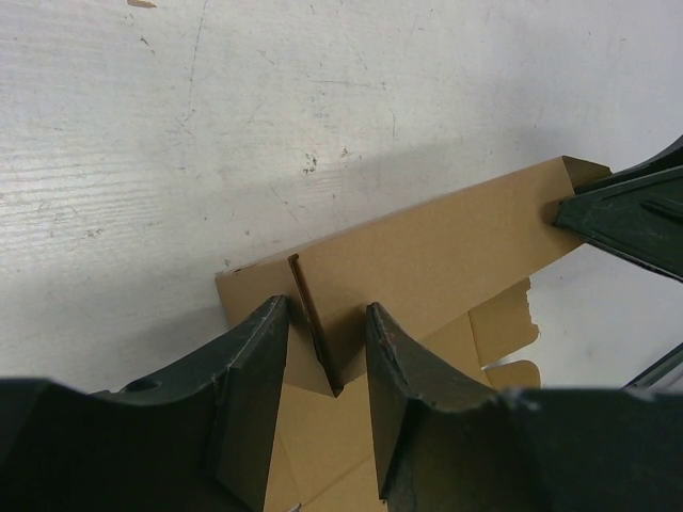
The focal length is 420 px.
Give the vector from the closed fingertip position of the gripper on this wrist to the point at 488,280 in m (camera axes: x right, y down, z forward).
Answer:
(0.072, -0.008, 0.040)

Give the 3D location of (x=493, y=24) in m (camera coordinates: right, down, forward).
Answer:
(0.126, -0.194, 0.339)

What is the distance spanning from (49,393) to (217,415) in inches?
1.46

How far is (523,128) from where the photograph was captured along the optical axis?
0.362 meters

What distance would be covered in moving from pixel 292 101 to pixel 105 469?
225 millimetres

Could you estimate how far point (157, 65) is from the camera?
198 millimetres

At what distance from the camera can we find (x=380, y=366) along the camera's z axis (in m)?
0.086

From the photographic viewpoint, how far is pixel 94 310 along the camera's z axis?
183 millimetres

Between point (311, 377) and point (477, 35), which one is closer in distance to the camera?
point (311, 377)

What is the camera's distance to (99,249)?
0.606ft

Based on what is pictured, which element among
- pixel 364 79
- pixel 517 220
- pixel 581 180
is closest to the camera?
pixel 517 220

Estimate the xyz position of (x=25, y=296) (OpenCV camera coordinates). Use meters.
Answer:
(-0.128, 0.014, 0.170)

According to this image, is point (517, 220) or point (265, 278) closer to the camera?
point (265, 278)

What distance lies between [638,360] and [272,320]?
0.539 metres

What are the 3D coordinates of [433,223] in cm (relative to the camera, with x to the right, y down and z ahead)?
(3.9, -1.6, 17.5)

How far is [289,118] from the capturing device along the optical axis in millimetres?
237

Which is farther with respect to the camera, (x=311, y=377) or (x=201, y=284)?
(x=201, y=284)

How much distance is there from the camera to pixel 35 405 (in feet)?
0.107

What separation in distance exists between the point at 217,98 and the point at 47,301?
12.3cm

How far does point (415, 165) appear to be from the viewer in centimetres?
29.1

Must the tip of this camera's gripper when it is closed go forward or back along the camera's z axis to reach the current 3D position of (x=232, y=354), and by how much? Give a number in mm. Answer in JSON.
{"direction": "back", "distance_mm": 57}

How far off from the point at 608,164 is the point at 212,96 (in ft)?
1.405

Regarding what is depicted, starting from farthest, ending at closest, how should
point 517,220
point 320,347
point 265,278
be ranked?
point 517,220
point 265,278
point 320,347

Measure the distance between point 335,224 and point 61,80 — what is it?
0.492 feet

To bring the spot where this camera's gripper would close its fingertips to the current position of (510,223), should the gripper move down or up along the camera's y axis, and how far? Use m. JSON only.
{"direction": "up", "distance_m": 0.035}

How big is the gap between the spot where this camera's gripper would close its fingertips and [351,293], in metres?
0.011

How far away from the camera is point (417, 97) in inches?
11.50
